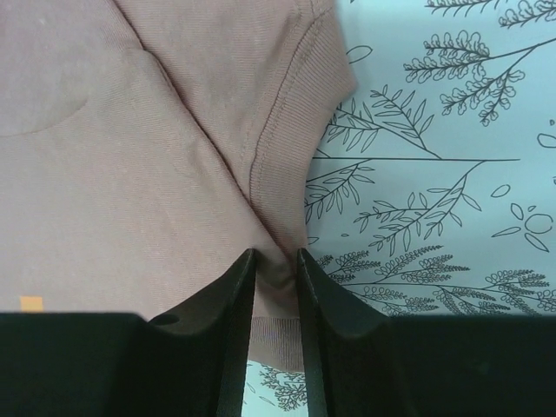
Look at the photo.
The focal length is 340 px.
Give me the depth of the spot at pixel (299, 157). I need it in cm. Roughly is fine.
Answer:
13 centimetres
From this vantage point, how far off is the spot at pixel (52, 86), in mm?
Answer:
159 millimetres
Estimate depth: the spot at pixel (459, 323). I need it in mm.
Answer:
33 millimetres
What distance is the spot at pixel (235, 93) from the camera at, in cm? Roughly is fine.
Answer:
14 centimetres
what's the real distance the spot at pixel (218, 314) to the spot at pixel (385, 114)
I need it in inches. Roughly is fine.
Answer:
4 inches
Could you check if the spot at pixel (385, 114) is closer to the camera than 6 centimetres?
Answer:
no
